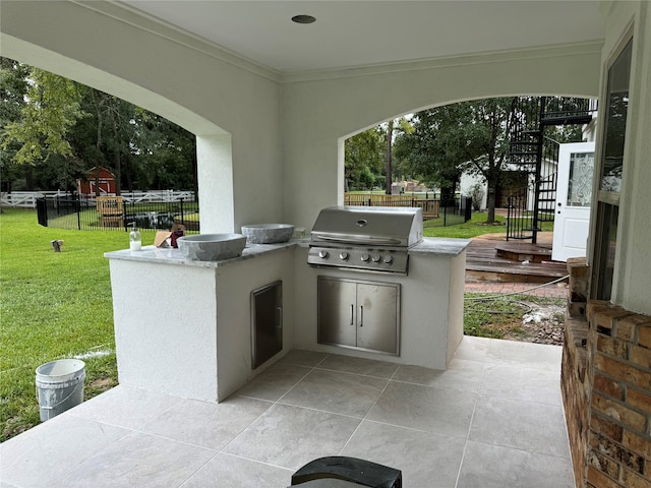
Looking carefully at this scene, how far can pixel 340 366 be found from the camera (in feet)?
12.3

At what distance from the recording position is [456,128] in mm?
12812

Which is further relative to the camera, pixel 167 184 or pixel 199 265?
pixel 167 184

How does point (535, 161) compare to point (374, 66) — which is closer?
point (374, 66)

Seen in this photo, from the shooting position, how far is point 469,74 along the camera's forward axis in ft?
12.7

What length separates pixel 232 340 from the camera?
326cm

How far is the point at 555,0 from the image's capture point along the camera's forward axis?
2680mm

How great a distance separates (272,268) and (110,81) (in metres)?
1.77

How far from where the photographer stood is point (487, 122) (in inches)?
523

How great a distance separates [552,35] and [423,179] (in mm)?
11786

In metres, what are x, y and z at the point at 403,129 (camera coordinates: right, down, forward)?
(2.32, -3.41, 13.51)

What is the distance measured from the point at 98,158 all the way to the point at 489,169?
10.3m

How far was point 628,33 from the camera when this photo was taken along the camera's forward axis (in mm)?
2004

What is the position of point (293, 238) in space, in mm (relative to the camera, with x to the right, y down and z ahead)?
(-315, -55, 4461)

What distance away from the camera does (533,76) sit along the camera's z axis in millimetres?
3686

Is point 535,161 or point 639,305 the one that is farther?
point 535,161

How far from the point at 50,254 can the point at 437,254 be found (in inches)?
264

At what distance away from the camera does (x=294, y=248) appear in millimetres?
4062

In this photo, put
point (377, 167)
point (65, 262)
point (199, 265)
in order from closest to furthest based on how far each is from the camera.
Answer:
1. point (199, 265)
2. point (65, 262)
3. point (377, 167)

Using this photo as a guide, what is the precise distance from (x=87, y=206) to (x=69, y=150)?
216cm

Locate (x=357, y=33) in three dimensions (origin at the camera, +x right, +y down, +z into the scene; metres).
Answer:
(0.23, -1.50, 3.23)

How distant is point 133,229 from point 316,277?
5.07ft

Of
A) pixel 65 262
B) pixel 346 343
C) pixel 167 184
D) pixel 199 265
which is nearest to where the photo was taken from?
pixel 199 265
